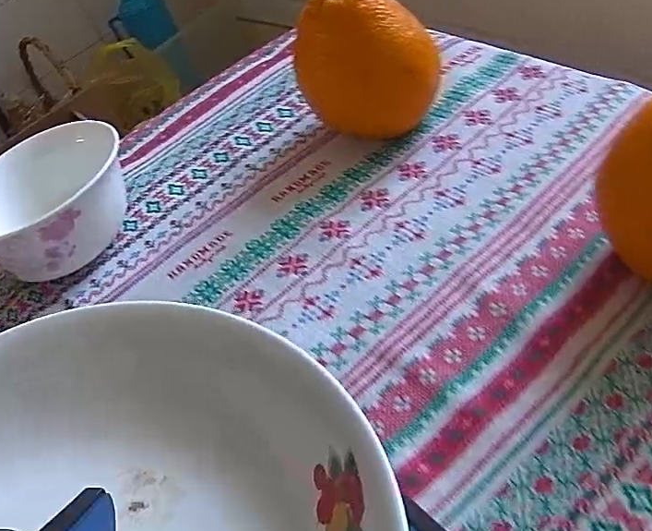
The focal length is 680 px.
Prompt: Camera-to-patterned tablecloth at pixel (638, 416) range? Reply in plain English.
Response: It's roughly 231 mm from the lens.

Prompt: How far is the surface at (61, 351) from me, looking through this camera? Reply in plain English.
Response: The surface at (61, 351) sits about 183 mm away.

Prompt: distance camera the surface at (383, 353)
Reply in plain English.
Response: Roughly 282 mm from the viewpoint.

